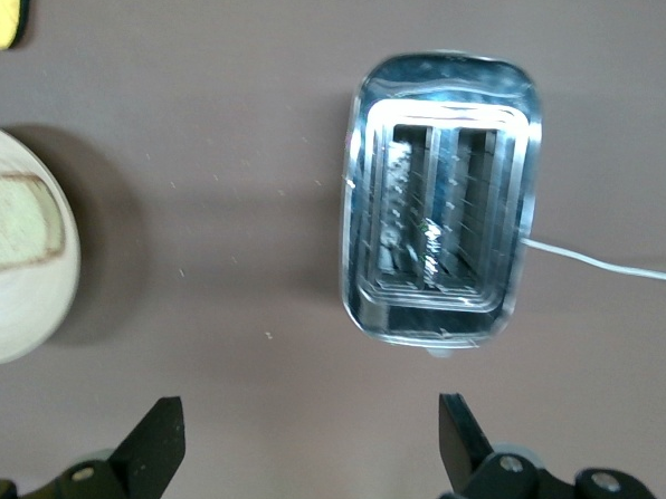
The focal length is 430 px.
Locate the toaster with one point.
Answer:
(439, 245)

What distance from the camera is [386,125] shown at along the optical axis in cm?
34.5

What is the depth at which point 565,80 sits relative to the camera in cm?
49.1

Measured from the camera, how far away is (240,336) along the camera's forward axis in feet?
1.953

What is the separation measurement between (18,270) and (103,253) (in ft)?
0.388

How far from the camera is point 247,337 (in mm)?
595

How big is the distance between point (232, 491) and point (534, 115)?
648mm

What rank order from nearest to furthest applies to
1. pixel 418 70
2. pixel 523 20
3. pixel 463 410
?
pixel 463 410
pixel 418 70
pixel 523 20

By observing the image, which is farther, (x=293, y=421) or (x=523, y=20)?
(x=293, y=421)

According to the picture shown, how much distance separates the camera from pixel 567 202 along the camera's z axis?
20.54 inches

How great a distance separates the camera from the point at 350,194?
1.200 feet

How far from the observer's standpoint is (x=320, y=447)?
0.625 m

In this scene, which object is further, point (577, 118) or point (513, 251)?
point (577, 118)

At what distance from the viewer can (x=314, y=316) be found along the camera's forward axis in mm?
581

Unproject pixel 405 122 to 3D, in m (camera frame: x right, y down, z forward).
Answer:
(0.058, -0.102, 0.344)

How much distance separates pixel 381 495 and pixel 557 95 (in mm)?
592

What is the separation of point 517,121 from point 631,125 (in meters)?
0.266

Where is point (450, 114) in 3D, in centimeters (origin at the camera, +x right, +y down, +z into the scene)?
(9.3, -10.7, 33.7)
